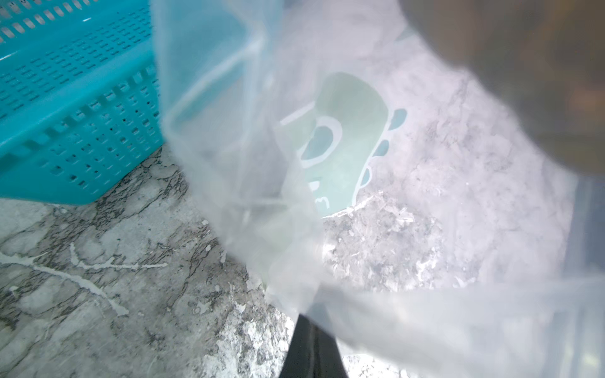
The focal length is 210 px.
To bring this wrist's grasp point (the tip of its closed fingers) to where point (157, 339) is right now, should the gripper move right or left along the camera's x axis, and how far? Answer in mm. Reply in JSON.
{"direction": "left", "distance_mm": 116}

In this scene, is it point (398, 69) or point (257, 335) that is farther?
point (398, 69)

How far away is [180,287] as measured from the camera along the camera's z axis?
0.18 meters

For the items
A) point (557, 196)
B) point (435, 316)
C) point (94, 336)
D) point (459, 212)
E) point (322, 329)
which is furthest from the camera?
point (557, 196)

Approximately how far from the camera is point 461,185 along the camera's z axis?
27.1 cm

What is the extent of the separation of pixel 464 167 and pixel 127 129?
37.0cm

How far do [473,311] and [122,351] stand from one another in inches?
12.16

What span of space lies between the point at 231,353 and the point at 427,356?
17.1 cm

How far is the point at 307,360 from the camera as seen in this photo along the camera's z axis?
0.06 meters

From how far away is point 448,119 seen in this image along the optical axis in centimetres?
31.3

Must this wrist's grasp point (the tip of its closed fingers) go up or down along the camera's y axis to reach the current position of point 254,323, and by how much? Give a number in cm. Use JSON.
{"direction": "down", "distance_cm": 5.2}

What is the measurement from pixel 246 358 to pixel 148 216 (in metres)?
0.14

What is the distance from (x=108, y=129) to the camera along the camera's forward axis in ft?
0.49

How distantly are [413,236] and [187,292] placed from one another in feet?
0.74

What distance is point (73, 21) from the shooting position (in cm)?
25.2

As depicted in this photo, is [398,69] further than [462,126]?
Yes

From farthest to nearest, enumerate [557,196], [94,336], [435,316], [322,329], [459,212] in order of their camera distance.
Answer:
[557,196] → [459,212] → [435,316] → [94,336] → [322,329]

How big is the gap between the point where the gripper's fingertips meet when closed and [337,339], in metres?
0.12

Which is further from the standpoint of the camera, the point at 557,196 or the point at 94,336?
the point at 557,196

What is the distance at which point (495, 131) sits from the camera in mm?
322

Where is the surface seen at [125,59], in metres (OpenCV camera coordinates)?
(-0.110, -0.075, 0.126)

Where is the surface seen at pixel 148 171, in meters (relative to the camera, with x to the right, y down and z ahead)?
(-0.158, -0.020, 0.207)

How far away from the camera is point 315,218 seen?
22.2cm

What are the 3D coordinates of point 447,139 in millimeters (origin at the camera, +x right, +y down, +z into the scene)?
(195, -71, 297)

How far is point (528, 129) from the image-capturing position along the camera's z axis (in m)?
0.34

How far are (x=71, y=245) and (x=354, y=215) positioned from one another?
250 mm

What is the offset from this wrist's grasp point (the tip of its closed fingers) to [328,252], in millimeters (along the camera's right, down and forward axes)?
(19, 6, 114)
